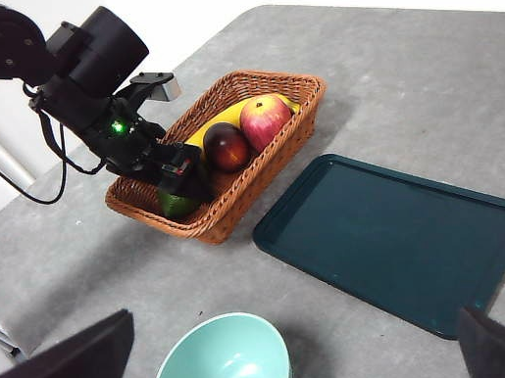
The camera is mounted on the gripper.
Operator: From the wrist camera view, is the wicker basket at pixel (267, 159) on the gripper's left side? Return a boolean.
Robot: true
Operator: Find the depth of the wicker basket at pixel (267, 159).
Robot: 51.8 cm
